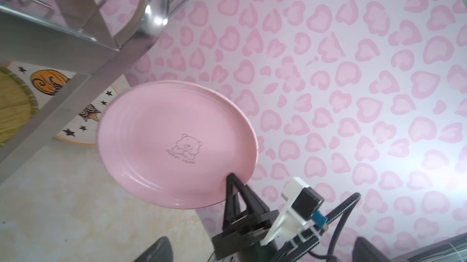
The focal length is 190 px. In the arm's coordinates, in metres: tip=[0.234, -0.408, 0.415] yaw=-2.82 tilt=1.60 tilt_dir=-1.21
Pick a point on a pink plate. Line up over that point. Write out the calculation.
Pink plate: pixel (175, 135)
Going straight down, the gripper lands: below the image
Offset right in the image ≈ -0.047 m
Offset up in the image ≈ 0.174 m
Image right, in the arm's axes = (cos(yaw), sin(yaw)) = (cos(-2.82), sin(-2.82)) = (-0.949, -0.316)
Image up, in the arm's axes = (-sin(yaw), cos(yaw)) = (0.316, -0.949)
Move = offset right · image right + offset up · image up = -0.047 · (-0.949, -0.316) + 0.174 · (0.316, -0.949) = (0.100, -0.150) m
Goal = tip + move = (0.234, -0.408) + (0.100, -0.150) = (0.334, -0.558) m
Distance to move = √(0.100² + (-0.150)²) = 0.180 m
Lined up already (within 0.02 m)? 0.180 ≥ 0.02, so no
